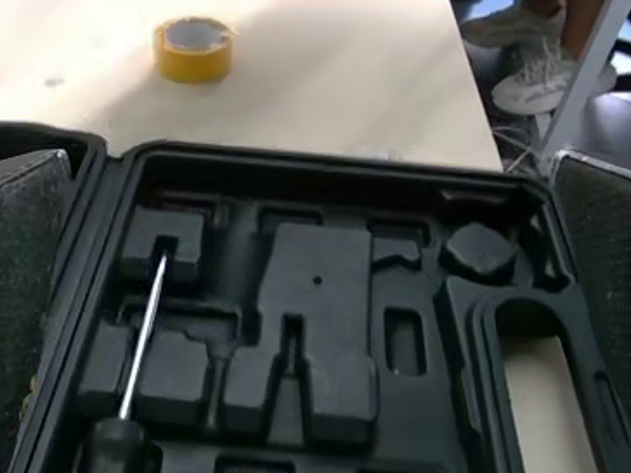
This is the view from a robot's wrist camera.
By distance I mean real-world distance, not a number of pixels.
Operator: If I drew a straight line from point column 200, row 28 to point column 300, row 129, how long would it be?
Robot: Just about 9.1 centimeters.
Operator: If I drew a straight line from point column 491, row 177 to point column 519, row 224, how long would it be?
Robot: Just about 2.4 centimeters.
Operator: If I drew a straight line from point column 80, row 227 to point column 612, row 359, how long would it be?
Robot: Just about 20.7 centimeters.
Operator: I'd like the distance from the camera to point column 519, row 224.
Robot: Roughly 30.1 centimeters from the viewpoint.
